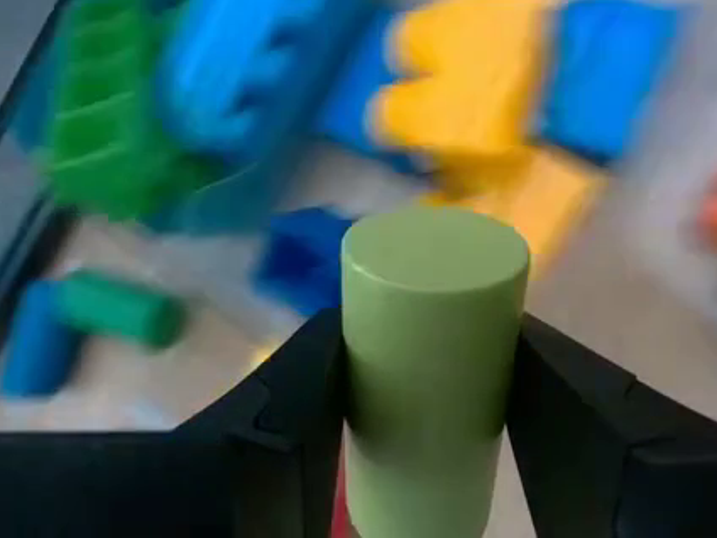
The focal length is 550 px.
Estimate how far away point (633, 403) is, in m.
0.066
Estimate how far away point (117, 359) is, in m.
0.310
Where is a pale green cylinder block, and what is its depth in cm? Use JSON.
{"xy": [428, 351], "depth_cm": 7.9}
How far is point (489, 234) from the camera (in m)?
0.090
